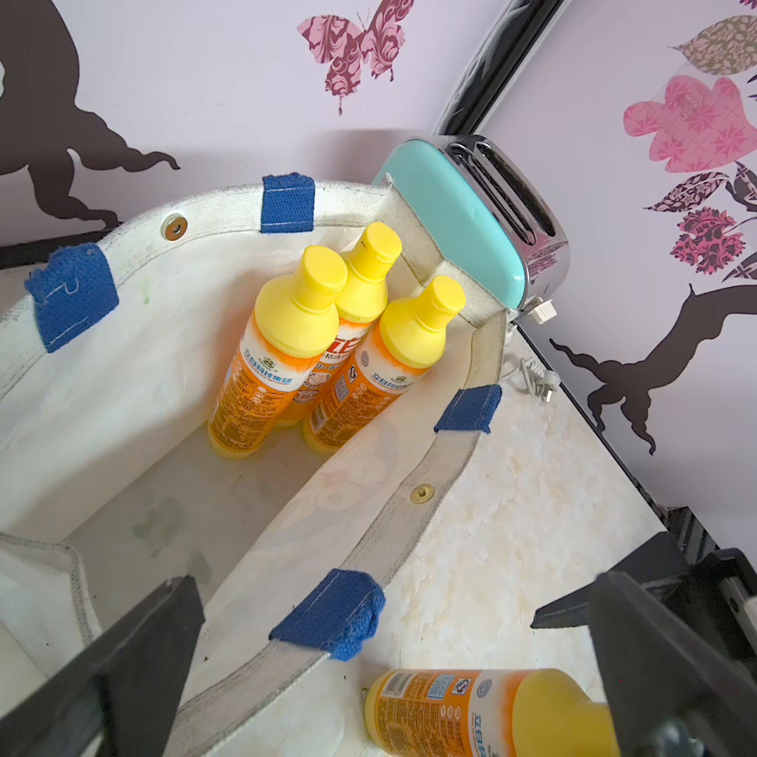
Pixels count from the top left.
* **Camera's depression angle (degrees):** 49
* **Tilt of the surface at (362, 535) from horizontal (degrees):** 56
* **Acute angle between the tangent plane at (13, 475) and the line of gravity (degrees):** 0
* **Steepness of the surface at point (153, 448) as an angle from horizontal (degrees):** 74
